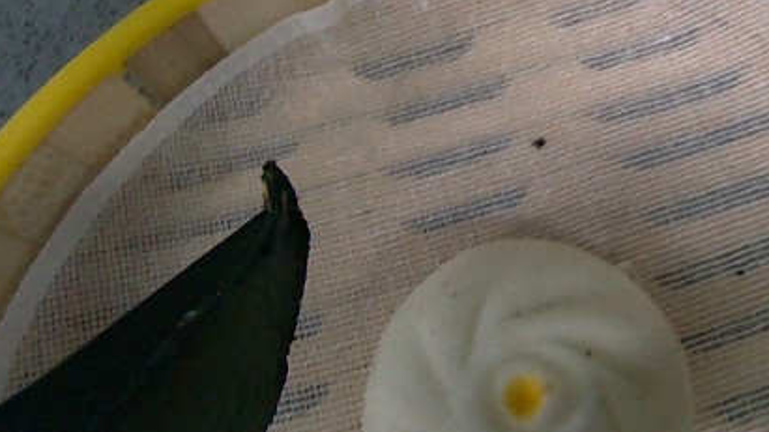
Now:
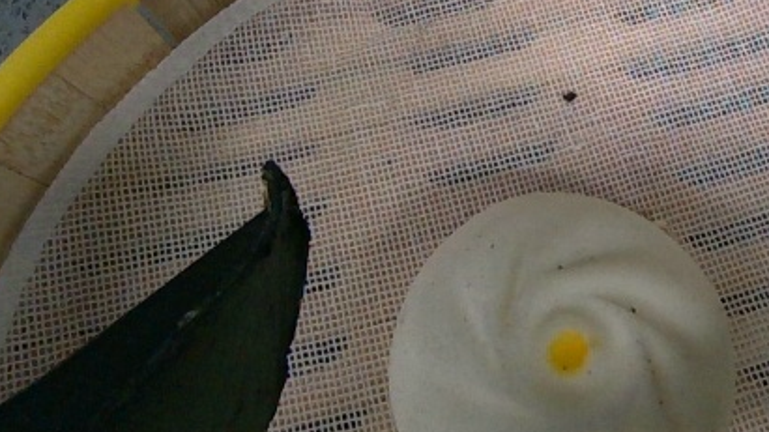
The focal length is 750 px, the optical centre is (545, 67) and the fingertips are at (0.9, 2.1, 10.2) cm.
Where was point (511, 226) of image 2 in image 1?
[473, 275]
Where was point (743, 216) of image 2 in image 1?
[708, 254]
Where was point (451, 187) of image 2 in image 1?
[426, 235]
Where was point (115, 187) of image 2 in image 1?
[106, 245]
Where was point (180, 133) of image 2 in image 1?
[168, 191]
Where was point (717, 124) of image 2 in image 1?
[683, 164]
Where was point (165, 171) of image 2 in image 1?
[155, 227]
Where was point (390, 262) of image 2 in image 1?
[368, 309]
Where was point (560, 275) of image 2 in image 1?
[517, 322]
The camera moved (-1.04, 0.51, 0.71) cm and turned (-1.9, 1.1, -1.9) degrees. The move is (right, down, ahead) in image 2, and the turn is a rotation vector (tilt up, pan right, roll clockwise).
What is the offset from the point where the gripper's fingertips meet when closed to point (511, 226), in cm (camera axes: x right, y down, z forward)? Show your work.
In image 1: (473, 275)
Lens distortion: small
Without the rotation = (473, 275) rotated by (1.9, -1.1, 1.9) degrees = (453, 246)
Parallax in x = 453 − 511 = -58 px
Pixels from centre = 453 − 545 = -92 px
Depth = (focal length × move right − pixels from centre × move ahead) / parallax = (750 × (-1.04) − (-92) × 0.71) / (-58) = (-780 − (-65.32)) / (-58) = -714.68 / (-58) = 12.3 cm
Right of the camera = (x − centre x) × depth / focal length = (511 − 545) × 12.3 / 750 = -0.6 cm
Down from the camera = (y − centre y) × depth / focal length = (226 − 67) × 12.3 / 750 = 2.6 cm
From the fingertips = (right, down, depth) − fingertips = (-0.6, 2.6, 12.3) − (0.9, 2.1, 10.2) = (-1.5, 0.5, 2.1) cm
If I closed now, would that point be between the fingertips? no
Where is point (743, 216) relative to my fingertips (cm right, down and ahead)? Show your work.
In image 1: (708, 254)
Lens distortion: small
Without the rotation = (708, 254) rotated by (1.9, -1.1, 1.9) degrees = (686, 232)
Parallax in x = 686 − 743 = -57 px
Pixels from centre = 686 − 545 = 141 px
Depth = (focal length × move right − pixels from centre × move ahead) / parallax = (750 × (-1.04) − 141 × 0.71) / (-57) = (-780 − 100.11) / (-57) = -880.11 / (-57) = 15.4 cm
Right of the camera = (x − centre x) × depth / focal length = (743 − 545) × 15.4 / 750 = 4.1 cm
Down from the camera = (y − centre y) × depth / focal length = (216 − 67) × 15.4 / 750 = 3.1 cm
From the fingertips = (right, down, depth) − fingertips = (4.1, 3.1, 15.4) − (0.9, 2.1, 10.2) = (3.2, 1.0, 5.2) cm
If I closed now, would that point be between the fingertips? no
